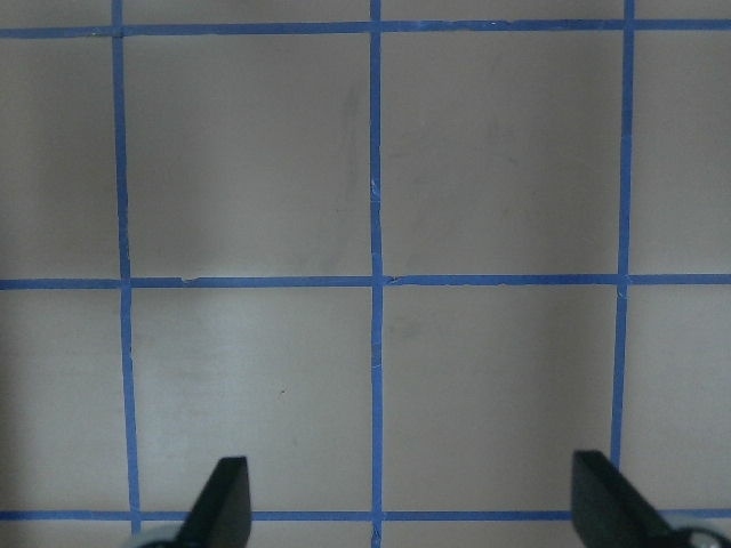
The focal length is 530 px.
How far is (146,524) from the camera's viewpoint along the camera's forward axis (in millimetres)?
541

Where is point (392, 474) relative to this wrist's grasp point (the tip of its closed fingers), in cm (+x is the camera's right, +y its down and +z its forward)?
(1.3, 14.4, 37.4)

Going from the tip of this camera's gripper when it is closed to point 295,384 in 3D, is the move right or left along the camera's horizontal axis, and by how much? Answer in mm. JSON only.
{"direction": "left", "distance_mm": 84}

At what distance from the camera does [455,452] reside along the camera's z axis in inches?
20.94

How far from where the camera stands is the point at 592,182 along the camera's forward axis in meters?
0.509

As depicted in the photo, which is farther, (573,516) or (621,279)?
(621,279)

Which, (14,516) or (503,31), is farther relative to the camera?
(14,516)

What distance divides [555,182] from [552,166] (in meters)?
0.016

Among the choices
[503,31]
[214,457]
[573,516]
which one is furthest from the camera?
[214,457]

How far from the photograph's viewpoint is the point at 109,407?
531 millimetres

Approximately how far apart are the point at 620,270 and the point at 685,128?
147 mm

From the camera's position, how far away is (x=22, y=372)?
1.736ft

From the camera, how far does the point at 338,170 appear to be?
20.09 inches

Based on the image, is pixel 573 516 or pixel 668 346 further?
pixel 668 346

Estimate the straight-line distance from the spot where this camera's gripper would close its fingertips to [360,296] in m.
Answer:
0.362

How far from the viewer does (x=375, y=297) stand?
520 millimetres

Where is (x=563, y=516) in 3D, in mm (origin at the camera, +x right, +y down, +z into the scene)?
(198, 246, 537)

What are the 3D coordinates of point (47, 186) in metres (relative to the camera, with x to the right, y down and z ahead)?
(-0.311, -0.085, 0.514)

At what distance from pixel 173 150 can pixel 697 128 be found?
50.1cm

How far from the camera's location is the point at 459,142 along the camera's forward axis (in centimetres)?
50.7

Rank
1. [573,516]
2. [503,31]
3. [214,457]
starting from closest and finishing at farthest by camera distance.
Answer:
[573,516], [503,31], [214,457]

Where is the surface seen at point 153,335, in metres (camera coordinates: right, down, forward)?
(-0.212, 0.060, 0.525)

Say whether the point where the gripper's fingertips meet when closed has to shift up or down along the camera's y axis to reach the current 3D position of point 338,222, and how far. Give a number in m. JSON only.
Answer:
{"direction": "up", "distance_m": 0.108}

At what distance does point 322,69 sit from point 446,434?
375 millimetres

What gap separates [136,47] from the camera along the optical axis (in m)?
0.502

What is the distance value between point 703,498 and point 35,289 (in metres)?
0.699

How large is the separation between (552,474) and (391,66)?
1.412 ft
